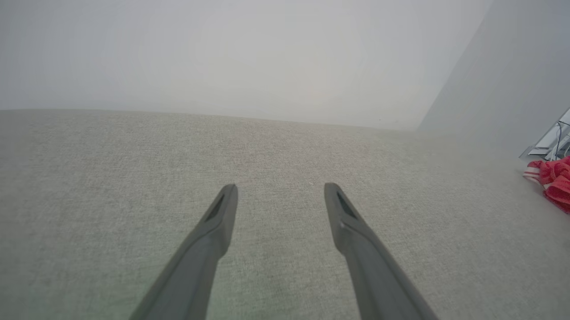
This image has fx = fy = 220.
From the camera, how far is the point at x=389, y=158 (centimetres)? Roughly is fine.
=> Measured from the camera, the point at x=389, y=158 is 29 centimetres away.
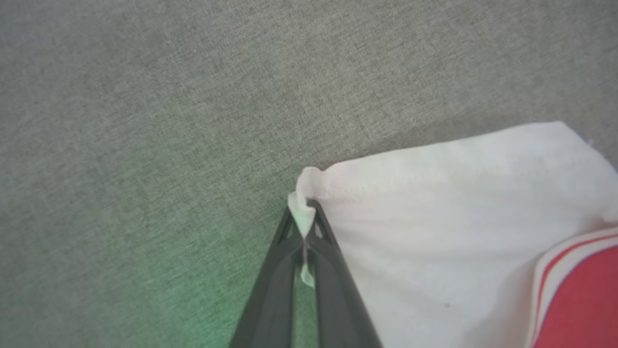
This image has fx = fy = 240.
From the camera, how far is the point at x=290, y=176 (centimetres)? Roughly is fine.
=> Measured from the camera, the point at x=290, y=176 is 11 centimetres away.
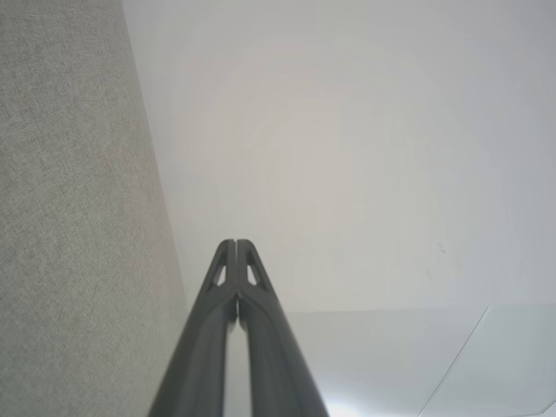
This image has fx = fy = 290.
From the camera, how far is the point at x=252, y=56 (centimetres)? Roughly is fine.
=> Measured from the camera, the point at x=252, y=56 is 46 centimetres away.
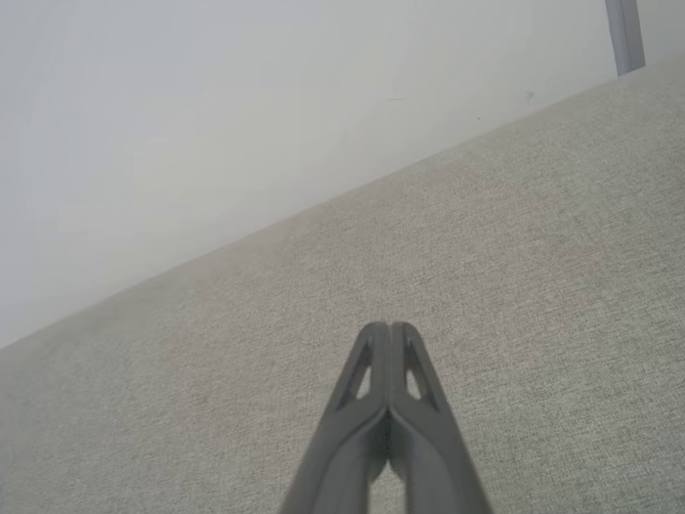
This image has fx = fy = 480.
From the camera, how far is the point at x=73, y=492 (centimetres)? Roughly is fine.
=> Measured from the camera, the point at x=73, y=492 is 29 centimetres away.
